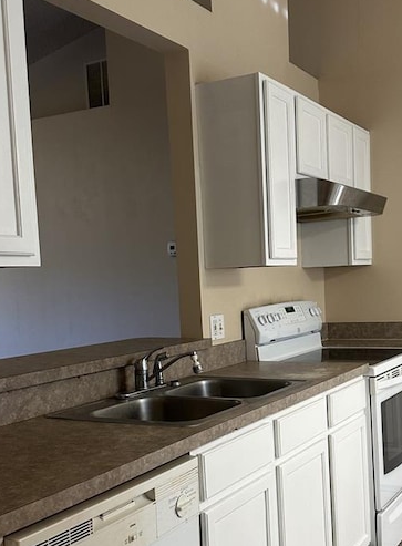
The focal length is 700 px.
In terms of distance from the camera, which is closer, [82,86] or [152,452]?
[152,452]

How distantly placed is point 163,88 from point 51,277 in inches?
66.4

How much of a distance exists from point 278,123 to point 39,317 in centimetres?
320

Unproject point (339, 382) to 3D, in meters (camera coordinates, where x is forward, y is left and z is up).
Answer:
(2.74, -0.56, -0.44)

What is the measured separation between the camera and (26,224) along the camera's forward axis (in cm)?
177

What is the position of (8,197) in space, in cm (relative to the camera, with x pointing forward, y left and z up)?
(173, 46, 18)

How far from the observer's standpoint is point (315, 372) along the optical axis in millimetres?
2790

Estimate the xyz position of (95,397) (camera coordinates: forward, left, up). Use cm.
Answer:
(241, 36, -43)

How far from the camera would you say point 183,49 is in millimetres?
3073

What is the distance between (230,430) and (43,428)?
53cm

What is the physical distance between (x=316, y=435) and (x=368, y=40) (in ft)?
8.50

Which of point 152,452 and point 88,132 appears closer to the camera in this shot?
point 152,452

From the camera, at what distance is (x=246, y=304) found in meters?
3.44

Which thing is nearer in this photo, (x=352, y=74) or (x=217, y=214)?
(x=217, y=214)

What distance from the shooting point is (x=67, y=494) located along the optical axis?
139 centimetres

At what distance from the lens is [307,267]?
4.08 metres

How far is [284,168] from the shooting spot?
3.09 m

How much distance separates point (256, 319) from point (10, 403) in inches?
60.4

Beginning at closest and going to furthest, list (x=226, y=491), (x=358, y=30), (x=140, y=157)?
(x=226, y=491), (x=358, y=30), (x=140, y=157)

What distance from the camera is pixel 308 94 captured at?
4184 mm

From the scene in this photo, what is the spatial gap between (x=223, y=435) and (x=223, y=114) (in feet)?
5.18

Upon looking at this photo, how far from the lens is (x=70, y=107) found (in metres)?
5.66

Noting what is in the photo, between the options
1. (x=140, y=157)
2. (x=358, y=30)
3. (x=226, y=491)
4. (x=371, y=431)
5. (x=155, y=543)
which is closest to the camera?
(x=155, y=543)
